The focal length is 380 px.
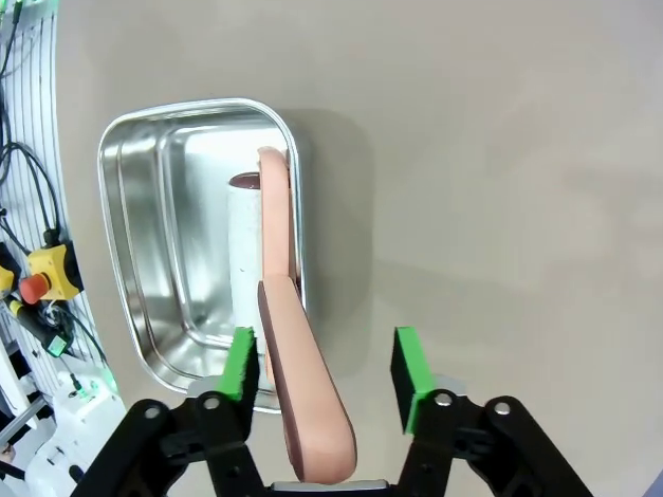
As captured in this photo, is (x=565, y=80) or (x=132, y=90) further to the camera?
(x=132, y=90)

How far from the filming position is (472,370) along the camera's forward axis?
0.25m

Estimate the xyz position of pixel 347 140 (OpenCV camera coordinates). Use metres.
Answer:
(0.009, -0.064, 0.219)

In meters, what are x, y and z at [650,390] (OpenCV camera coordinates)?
(0.260, 0.115, 0.218)

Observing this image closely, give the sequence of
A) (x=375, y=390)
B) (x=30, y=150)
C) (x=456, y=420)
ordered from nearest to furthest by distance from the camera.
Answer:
(x=456, y=420), (x=375, y=390), (x=30, y=150)

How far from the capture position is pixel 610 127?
6.94 inches

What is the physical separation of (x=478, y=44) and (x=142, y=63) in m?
0.22

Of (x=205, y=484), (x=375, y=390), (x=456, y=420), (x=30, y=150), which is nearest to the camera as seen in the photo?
(x=456, y=420)

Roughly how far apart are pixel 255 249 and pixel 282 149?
6.6 cm

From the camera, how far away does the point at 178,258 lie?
268 millimetres

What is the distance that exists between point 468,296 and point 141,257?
217 millimetres

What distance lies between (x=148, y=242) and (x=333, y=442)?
0.669ft

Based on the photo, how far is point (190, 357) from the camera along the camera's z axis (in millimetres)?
265

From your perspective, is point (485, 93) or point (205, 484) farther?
point (205, 484)

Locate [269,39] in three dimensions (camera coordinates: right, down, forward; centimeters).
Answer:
(-3.8, -12.7, 20.8)

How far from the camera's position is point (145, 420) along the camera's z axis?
8.9cm

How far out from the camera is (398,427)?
0.921 feet

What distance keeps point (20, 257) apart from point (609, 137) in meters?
0.85

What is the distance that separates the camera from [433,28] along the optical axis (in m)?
0.19

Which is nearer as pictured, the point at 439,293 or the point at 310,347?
the point at 310,347

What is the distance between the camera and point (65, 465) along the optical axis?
42.9cm

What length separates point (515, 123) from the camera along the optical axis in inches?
7.57

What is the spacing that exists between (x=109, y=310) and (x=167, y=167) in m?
0.16
